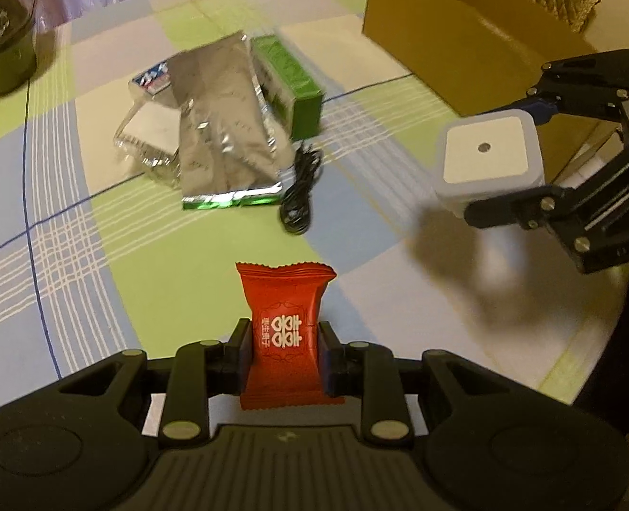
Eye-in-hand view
Say whether the worktop @ (55, 234) sits closer to the lens than the brown cardboard box @ (474, 44) does. Reply YES or NO. -> YES
depth from camera for the spot at (104, 15) -> 43 centimeters or so.
Range to the foil bag @ (221, 120)? -> Looks like 27 centimeters.
